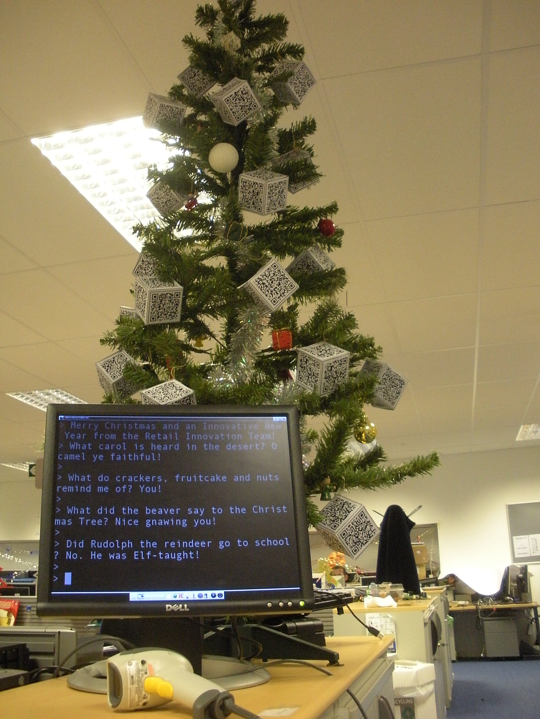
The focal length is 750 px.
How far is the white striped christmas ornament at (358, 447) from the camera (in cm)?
136.0
